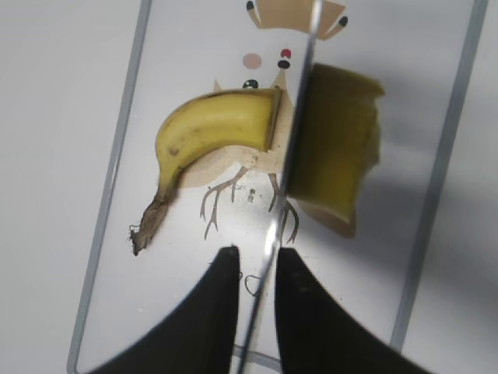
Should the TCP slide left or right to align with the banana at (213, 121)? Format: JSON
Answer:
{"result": "left"}
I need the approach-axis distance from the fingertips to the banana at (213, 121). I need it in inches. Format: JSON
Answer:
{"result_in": 5.0}
